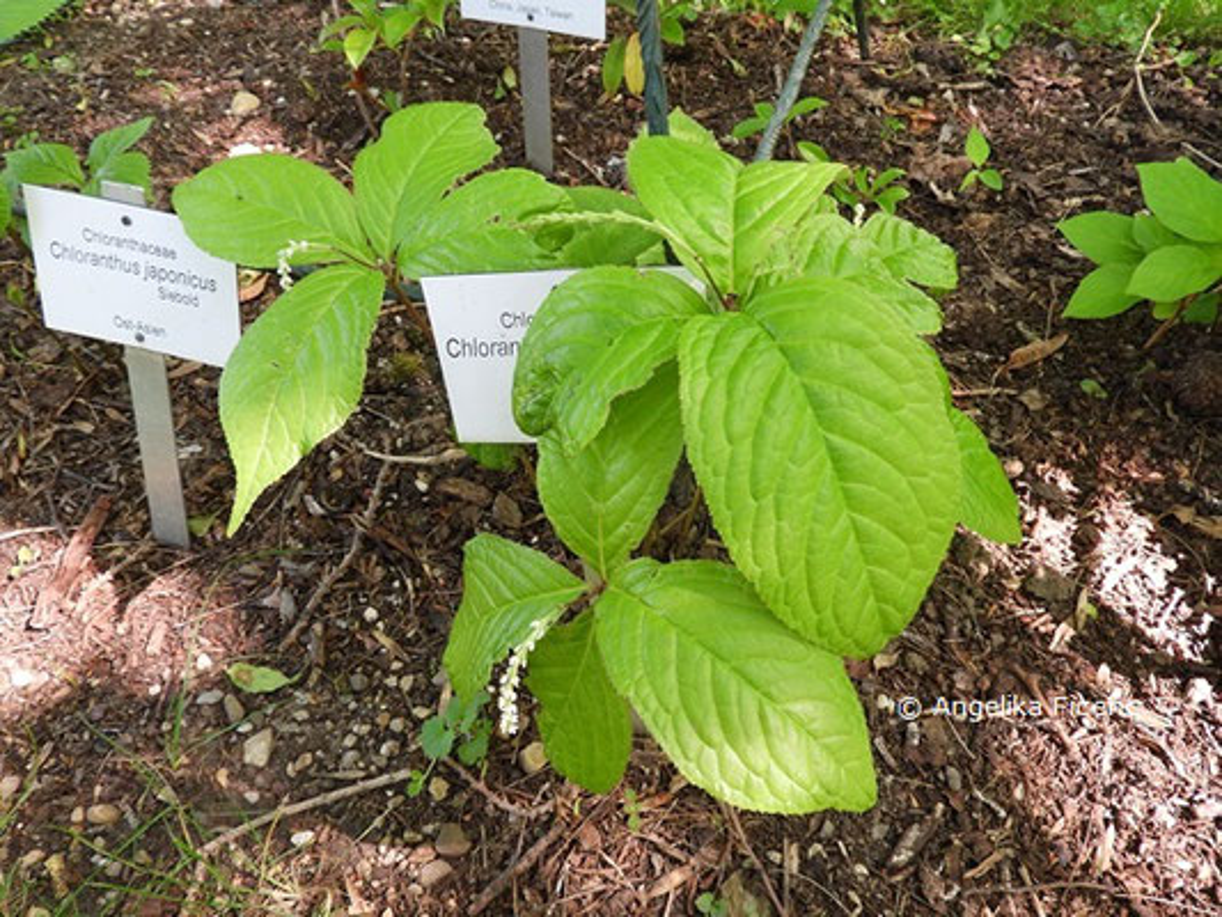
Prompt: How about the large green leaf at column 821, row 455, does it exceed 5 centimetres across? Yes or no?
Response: Yes.

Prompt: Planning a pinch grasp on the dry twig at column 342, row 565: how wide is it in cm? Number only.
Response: 0.5

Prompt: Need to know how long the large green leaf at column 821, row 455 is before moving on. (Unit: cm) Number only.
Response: 13.7

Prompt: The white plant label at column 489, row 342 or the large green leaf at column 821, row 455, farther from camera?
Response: white plant label

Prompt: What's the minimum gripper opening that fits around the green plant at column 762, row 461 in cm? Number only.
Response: 25.2

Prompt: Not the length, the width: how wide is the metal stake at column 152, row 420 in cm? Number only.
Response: 1.7

